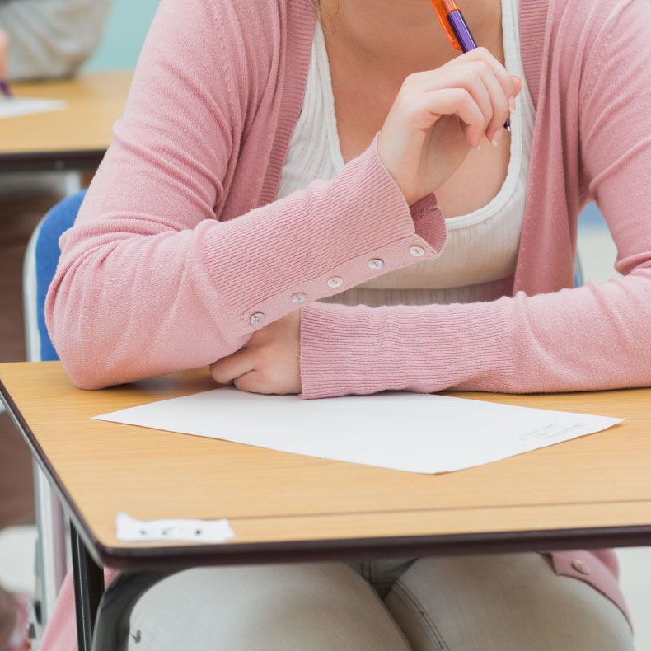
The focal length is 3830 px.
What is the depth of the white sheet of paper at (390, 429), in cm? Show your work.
Opposite edges: (100, 416), (618, 422)
Real span ≈ 32.7 cm
Apparent span = √((618 - 100)² + (422 - 416)²) = 518 px
Distance = focal length · real span / apparent span = 3830 · 32.7 / 518 = 241.8 cm
